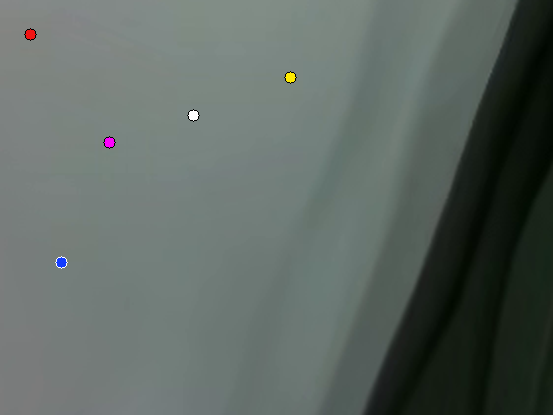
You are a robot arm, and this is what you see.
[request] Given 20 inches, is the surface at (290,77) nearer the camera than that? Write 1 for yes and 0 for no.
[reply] 1
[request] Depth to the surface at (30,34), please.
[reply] Approx. 5.3 inches.
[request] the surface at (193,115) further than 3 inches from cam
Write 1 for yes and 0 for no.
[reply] 1
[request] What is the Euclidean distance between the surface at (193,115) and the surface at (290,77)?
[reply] Approx. 0.8 inches.
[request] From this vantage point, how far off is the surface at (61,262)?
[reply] Approx. 5.5 inches.
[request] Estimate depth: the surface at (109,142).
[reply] Approx. 5.7 inches.
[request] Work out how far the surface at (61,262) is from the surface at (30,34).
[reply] Approx. 1.0 inches.
